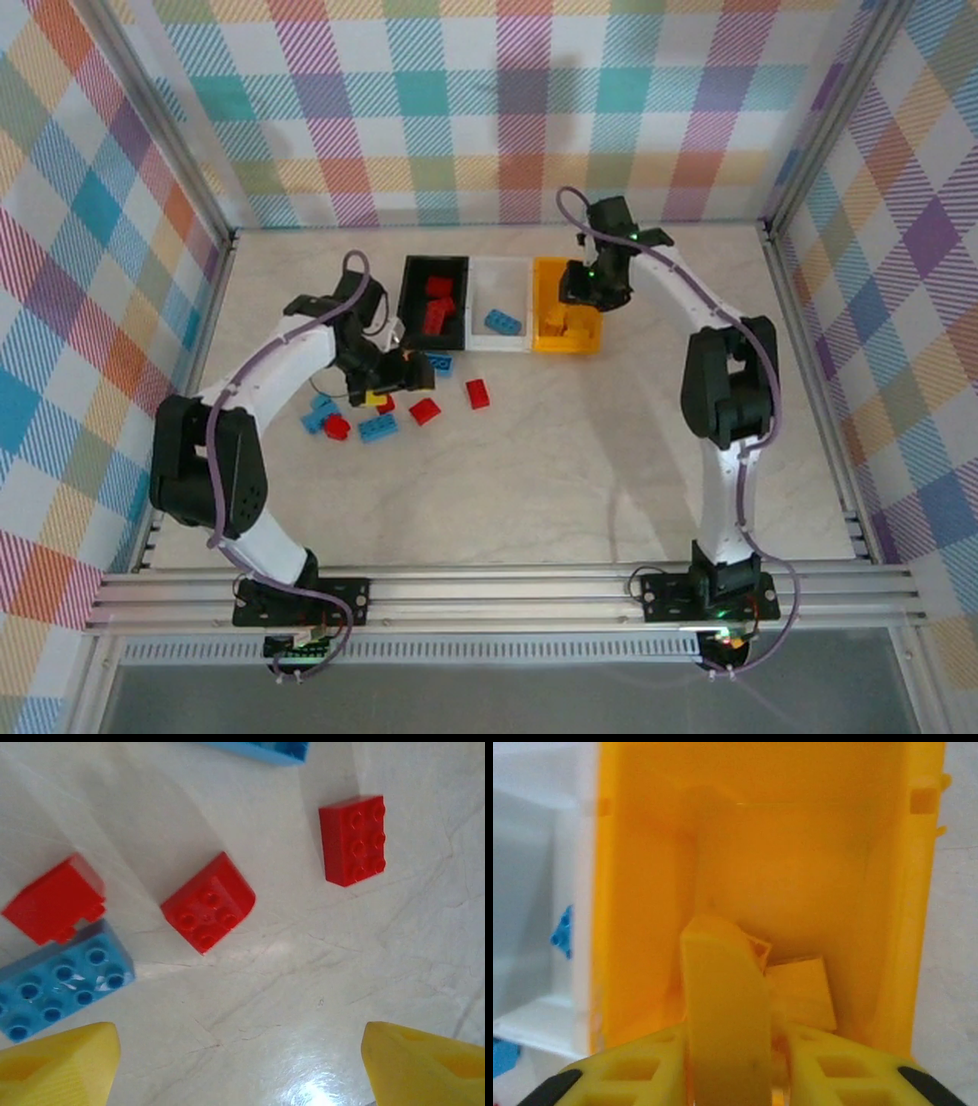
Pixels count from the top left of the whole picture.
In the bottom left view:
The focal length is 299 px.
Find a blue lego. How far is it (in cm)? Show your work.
Position in the image: (61, 988)
Edge pixels: (41, 949), (75, 1012)
Span in pixels = √((75 - 41)² + (1012 - 949)²) = 72 px
Actual span ≈ 3.5 cm
Depth = focal length · actual span / span in pixels = 299 · 3.5 / 72 = 14.5 cm
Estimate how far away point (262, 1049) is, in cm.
23.7
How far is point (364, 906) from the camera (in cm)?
22.3
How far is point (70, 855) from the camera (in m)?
0.139
